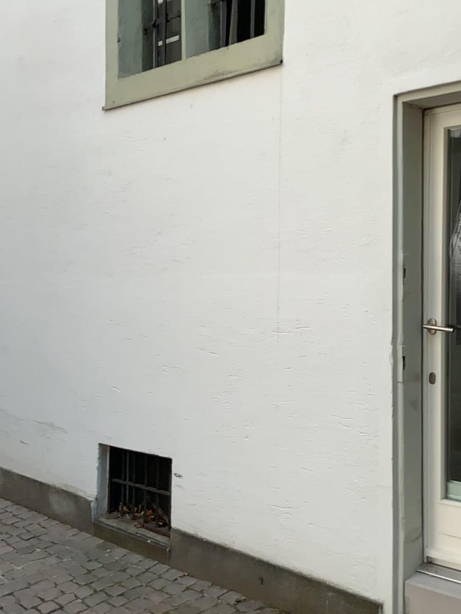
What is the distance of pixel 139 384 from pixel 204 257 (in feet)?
2.61

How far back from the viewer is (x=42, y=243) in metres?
4.62

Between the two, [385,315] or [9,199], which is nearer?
[385,315]

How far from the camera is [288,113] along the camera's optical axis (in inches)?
131

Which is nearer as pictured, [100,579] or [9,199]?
[100,579]

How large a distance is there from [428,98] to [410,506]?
1595 mm

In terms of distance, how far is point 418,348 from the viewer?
10.1 feet

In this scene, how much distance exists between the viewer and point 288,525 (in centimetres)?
333

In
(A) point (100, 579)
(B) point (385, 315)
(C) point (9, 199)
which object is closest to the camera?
(B) point (385, 315)

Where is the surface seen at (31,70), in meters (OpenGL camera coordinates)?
(-1.23, 1.46, -4.73)

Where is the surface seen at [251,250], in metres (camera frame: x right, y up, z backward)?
(0.10, 0.25, -3.47)

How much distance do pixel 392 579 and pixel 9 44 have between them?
3.93 metres

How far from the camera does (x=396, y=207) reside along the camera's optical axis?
3025mm

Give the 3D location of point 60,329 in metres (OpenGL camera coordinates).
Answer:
(-0.99, -0.13, -4.49)

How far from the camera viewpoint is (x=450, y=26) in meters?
2.79

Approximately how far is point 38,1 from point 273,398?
9.68ft

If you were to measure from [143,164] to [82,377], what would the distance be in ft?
4.11

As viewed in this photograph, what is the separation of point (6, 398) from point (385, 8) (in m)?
3.29

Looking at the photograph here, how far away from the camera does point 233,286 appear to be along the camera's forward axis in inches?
140

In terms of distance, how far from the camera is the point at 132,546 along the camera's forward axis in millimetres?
4003

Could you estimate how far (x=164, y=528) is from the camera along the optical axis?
399 centimetres

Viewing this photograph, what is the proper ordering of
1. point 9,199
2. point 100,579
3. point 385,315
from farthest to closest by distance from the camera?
point 9,199, point 100,579, point 385,315
